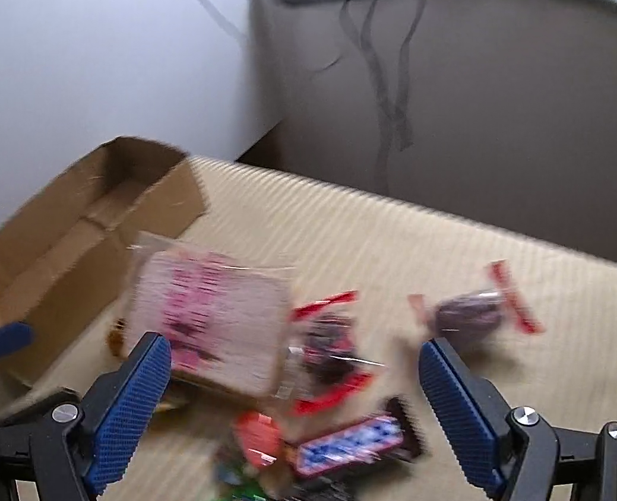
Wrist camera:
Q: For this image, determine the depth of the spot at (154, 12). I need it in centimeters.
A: 41.1
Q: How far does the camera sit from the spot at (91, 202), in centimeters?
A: 39.2
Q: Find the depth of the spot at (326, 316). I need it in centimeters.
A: 22.9
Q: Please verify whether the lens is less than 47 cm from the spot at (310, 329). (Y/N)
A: Y
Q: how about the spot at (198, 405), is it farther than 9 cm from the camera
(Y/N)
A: Y
